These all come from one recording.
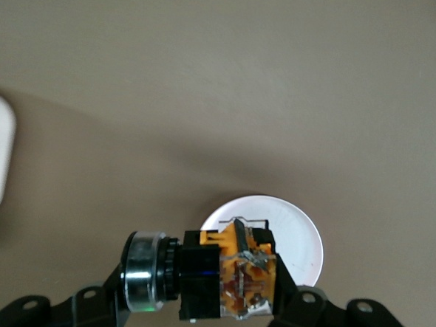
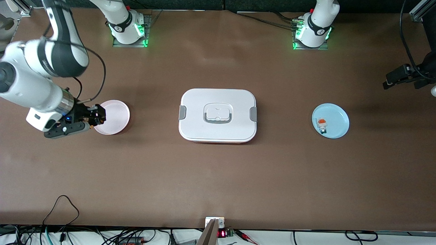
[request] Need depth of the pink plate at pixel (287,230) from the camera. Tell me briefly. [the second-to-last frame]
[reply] Somewhere near 42.0 cm.
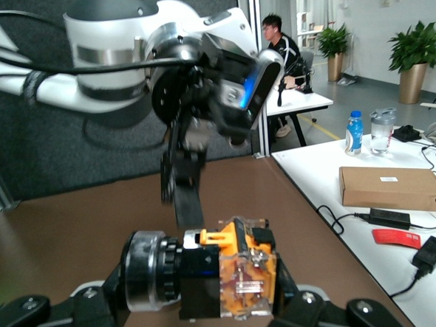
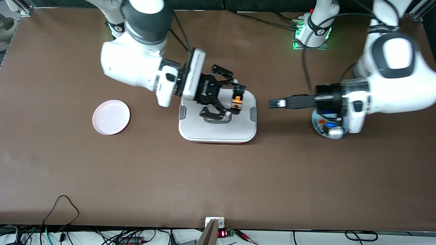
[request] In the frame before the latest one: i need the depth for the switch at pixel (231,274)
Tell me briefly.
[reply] Close to 12.0 cm.
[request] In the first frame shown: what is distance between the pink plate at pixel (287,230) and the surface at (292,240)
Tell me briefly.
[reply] Looks like 1.7 cm.
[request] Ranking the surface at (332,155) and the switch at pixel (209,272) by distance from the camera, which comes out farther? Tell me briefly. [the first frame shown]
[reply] Probably the surface at (332,155).
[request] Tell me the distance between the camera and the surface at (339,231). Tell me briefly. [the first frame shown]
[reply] Approximately 41.7 cm.
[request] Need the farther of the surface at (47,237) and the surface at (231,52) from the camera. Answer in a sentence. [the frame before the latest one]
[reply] The surface at (47,237) is further.
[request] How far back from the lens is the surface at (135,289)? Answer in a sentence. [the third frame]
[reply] It's 12.1 cm away.
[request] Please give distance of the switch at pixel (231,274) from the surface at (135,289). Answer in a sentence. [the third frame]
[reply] The distance is about 4.1 cm.
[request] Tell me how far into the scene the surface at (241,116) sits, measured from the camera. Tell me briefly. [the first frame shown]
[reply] Estimated at 40.2 cm.
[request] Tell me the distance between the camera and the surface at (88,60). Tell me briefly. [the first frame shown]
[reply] 40.5 cm, roughly.
